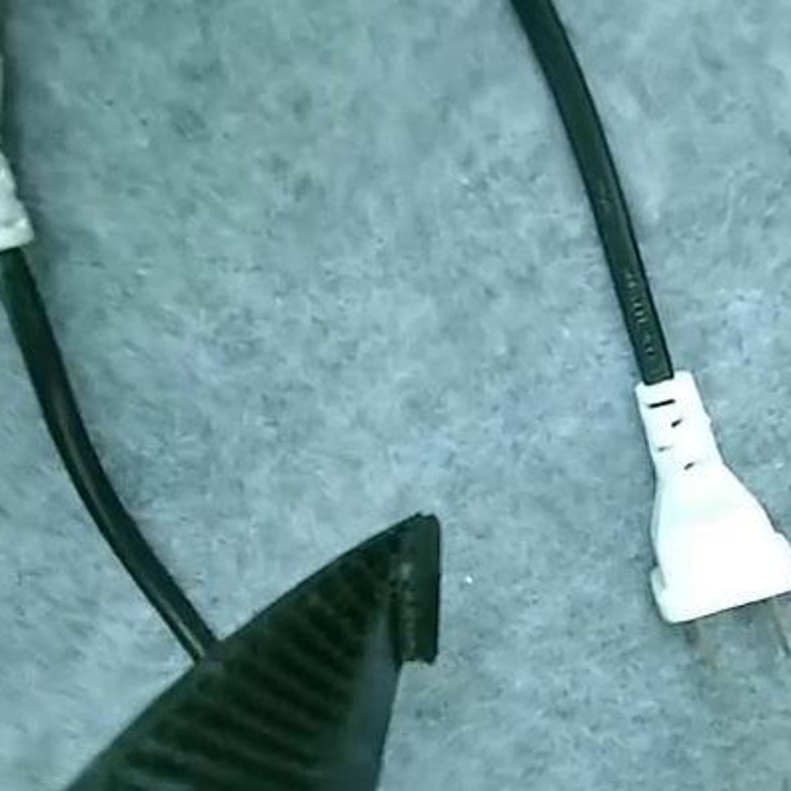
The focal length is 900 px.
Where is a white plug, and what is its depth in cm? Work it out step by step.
Location: (724, 560)
Edges: (661, 384), (735, 606)
Apparent span = √((735 − 661)² + (606 − 384)²) = 234 px
Actual span ≈ 3.8 cm
Distance = focal length × actual span ÷ apparent span = 900 × 3.8 ÷ 234 = 14.6 cm
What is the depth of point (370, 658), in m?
0.10
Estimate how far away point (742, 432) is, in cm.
15.4
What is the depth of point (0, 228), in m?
0.14
